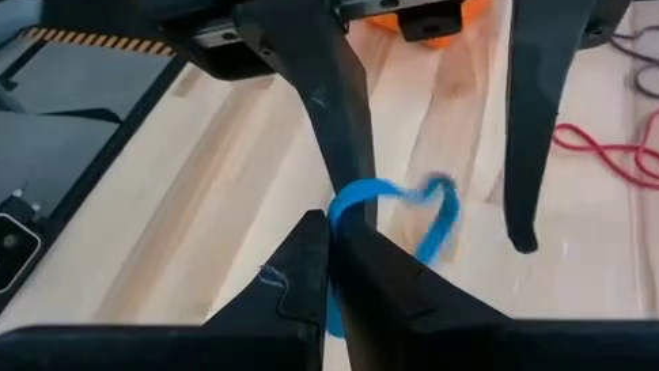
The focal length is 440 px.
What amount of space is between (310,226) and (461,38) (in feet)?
1.14

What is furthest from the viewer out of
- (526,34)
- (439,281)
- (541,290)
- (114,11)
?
(114,11)

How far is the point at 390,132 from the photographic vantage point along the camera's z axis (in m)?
0.34

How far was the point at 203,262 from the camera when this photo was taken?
294 millimetres

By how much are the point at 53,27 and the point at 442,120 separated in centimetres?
231.0

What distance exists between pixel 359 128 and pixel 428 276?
0.219 ft

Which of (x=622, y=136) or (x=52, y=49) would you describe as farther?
(x=52, y=49)

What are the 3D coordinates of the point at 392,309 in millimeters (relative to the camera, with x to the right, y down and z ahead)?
(9, 18, 66)

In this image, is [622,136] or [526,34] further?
[622,136]

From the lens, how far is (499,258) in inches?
10.83

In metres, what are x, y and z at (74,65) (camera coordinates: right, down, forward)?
(-1.107, -0.516, 1.805)

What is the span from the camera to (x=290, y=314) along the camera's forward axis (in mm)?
61

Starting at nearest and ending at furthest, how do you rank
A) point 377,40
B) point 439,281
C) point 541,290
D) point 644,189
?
point 439,281 < point 541,290 < point 644,189 < point 377,40

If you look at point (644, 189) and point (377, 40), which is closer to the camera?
point (644, 189)

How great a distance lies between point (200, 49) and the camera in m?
0.17

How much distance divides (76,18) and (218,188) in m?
2.23

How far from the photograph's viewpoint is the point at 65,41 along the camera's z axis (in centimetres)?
192.7

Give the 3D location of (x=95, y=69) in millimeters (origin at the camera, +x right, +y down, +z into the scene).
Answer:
(-987, -486, 1768)

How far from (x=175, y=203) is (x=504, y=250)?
226 millimetres

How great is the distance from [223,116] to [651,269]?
1.013 feet

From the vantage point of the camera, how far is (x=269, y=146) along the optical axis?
1.133 feet

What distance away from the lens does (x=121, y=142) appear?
1.203 ft

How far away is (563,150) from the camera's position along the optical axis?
0.31 metres
